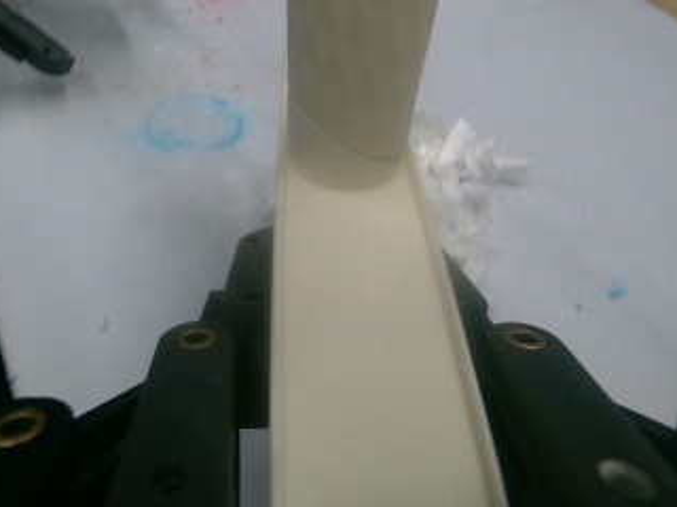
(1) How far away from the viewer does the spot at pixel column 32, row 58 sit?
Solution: 20.5 centimetres
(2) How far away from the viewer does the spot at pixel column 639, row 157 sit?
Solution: 27.0 centimetres
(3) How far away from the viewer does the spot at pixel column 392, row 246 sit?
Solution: 8.8 centimetres
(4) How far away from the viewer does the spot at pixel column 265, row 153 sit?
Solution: 22.1 centimetres
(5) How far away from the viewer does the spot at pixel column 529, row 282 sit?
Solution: 20.4 centimetres
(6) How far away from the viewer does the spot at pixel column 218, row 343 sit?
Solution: 7.1 centimetres
